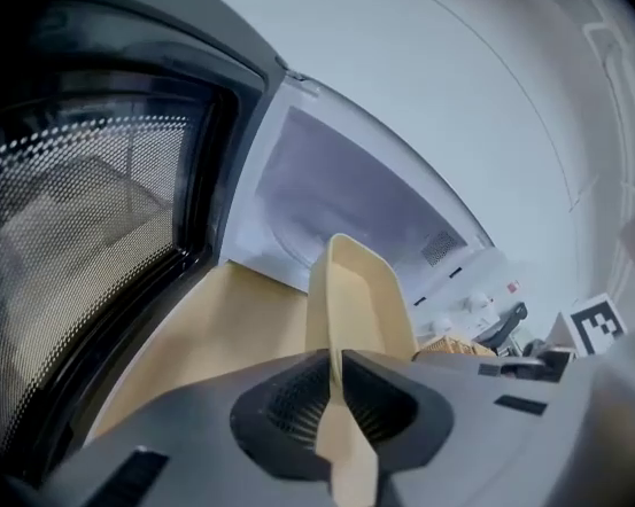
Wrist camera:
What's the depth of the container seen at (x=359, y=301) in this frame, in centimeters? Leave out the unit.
18.8
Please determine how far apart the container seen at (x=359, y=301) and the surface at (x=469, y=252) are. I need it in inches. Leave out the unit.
7.5
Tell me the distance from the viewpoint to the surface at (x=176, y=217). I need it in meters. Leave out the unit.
0.134
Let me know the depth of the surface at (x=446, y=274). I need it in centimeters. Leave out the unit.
23.6
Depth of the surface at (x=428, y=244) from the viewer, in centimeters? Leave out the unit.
27.5
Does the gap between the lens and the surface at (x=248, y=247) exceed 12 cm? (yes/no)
Yes.
